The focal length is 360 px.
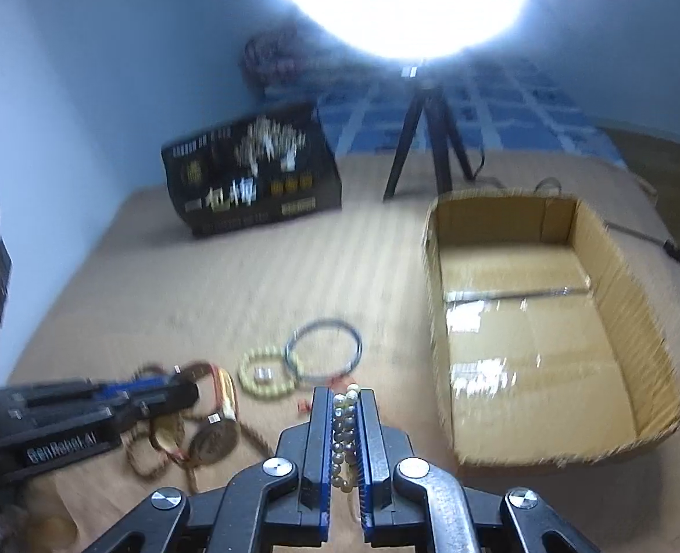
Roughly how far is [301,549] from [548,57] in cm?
179.4

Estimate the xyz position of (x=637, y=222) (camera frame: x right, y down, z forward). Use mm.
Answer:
(400, -82, 354)

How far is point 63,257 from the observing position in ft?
1.785

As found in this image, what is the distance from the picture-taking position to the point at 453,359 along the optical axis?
0.925ft

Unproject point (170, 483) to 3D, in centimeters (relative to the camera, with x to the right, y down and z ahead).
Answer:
(-14.9, 17.8, 24.9)

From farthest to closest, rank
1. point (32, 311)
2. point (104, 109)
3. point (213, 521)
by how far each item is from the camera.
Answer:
point (104, 109) → point (32, 311) → point (213, 521)

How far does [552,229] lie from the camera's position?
13.41 inches

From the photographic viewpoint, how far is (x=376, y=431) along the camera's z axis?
0.091m

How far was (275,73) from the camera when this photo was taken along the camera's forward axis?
1.048m

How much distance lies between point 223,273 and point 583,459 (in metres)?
0.424

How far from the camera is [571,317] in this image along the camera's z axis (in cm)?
27.8

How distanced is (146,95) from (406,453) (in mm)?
940

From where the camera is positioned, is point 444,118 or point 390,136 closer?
point 444,118

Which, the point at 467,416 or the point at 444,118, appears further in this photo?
the point at 444,118

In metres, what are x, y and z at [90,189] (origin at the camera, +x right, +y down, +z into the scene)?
(-0.517, -0.191, 0.598)

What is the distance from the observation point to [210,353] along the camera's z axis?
1.144ft

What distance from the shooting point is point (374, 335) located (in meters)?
0.322

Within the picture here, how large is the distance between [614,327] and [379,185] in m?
0.371

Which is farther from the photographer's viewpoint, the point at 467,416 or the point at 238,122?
the point at 238,122

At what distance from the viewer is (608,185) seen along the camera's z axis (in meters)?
0.418

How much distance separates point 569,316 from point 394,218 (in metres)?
0.245

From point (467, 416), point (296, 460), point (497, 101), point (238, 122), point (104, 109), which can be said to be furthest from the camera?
point (497, 101)

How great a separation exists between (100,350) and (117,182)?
1.479 feet
